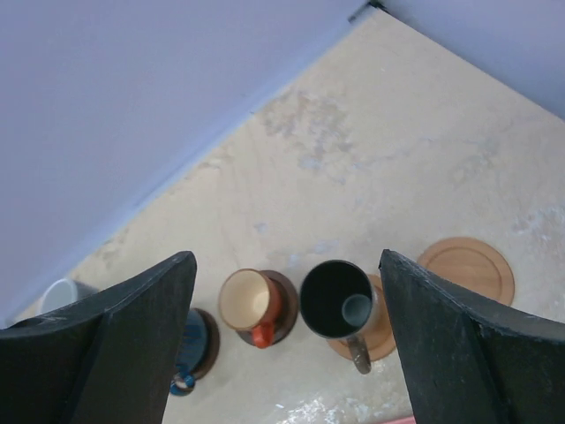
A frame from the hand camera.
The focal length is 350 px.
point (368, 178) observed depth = 42.7 centimeters.
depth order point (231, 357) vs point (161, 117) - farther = Point (161, 117).
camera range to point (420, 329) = 10.5 centimeters.
